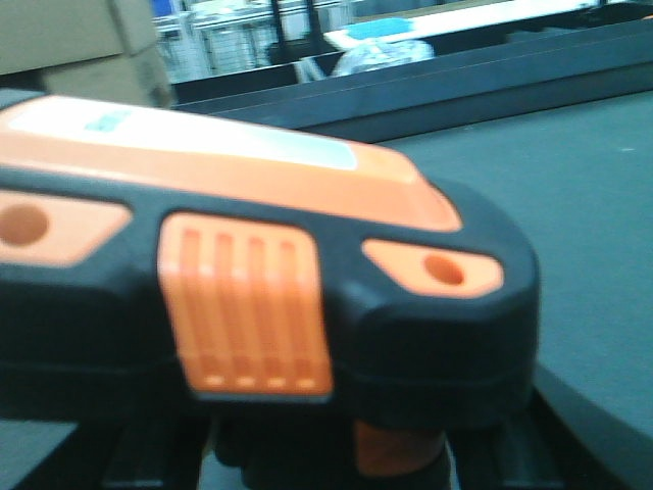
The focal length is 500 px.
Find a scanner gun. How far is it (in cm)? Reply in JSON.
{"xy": [256, 277], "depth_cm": 6.2}
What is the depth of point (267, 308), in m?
0.062
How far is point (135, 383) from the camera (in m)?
0.062
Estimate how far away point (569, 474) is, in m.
0.073
